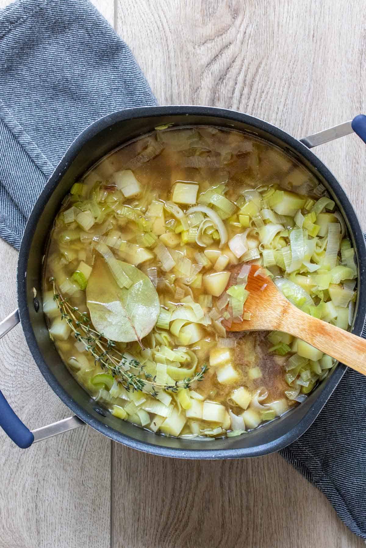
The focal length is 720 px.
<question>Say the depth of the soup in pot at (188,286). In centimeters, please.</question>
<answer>54.0cm, roughly.</answer>
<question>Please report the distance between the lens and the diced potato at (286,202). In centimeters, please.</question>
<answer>The camera is 53.2cm from the diced potato at (286,202).</answer>
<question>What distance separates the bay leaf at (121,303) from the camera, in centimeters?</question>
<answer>Somewhere near 53.3cm.</answer>
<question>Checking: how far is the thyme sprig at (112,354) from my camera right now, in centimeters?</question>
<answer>It's roughly 53.5cm from the lens.</answer>
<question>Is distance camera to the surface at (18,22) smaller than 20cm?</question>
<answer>no</answer>
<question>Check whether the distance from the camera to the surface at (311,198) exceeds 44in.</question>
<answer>no</answer>
